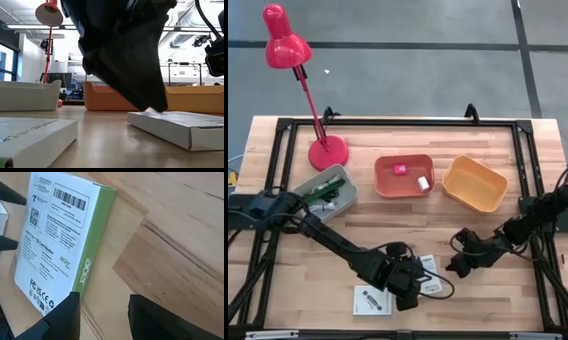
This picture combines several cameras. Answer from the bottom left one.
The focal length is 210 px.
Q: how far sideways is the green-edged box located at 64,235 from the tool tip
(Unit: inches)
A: left by 1.1
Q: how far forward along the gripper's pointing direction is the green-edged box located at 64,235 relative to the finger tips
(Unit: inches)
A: 2.0
